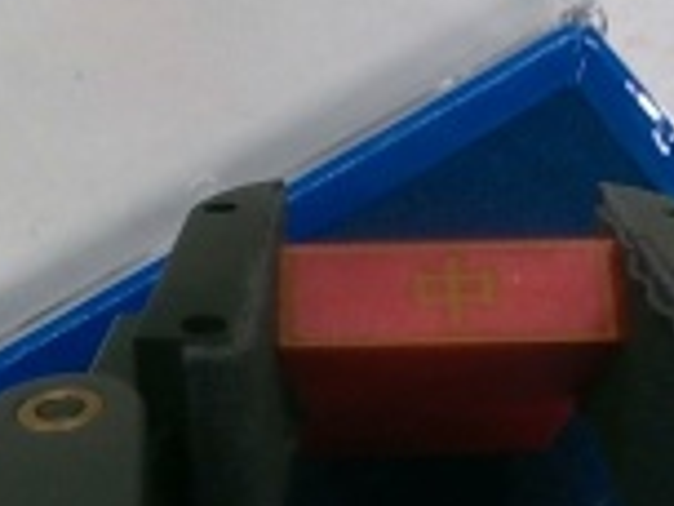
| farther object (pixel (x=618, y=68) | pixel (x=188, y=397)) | pixel (x=618, y=68) |
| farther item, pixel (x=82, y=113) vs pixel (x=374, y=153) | pixel (x=82, y=113) |
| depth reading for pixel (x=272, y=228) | 103 millimetres |
